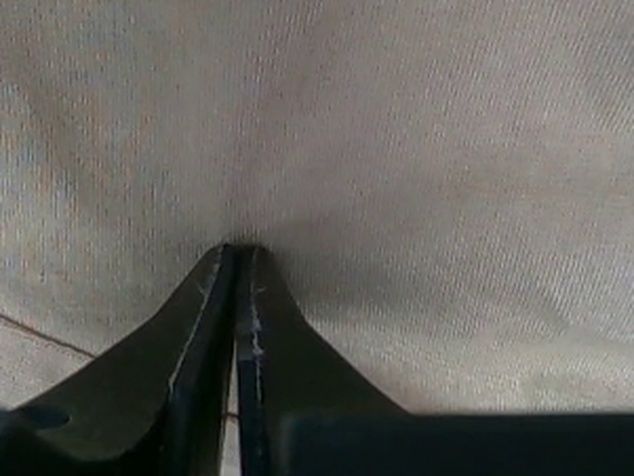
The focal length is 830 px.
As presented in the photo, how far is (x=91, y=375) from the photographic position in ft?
0.30

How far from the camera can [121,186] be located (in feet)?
0.44

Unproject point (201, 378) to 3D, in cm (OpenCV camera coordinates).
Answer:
(-1.3, 1.5, 9.3)

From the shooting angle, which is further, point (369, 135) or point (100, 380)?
point (369, 135)

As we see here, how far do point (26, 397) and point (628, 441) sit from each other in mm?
139

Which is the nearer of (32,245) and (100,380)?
(100,380)

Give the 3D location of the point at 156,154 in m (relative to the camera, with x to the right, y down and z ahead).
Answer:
(-0.026, -0.013, 0.131)

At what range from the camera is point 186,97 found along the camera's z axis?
126mm

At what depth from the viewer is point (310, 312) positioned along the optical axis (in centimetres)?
14.3

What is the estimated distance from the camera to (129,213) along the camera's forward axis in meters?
0.14

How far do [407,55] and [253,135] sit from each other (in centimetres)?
2.7

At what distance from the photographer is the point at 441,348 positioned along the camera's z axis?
143 mm

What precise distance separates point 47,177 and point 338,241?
0.160ft

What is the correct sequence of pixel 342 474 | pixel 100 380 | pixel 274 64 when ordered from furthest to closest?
pixel 274 64, pixel 100 380, pixel 342 474

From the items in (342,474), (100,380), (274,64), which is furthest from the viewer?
(274,64)

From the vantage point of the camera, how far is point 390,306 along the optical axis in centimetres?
14.1

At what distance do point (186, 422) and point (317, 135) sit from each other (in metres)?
0.06

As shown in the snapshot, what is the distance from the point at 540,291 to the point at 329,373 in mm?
56

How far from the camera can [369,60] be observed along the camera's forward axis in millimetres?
122

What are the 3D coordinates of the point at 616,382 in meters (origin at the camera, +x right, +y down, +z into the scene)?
(0.050, 0.024, 0.143)

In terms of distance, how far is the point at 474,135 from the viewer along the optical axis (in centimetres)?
12.5

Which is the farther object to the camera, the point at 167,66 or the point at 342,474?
the point at 167,66
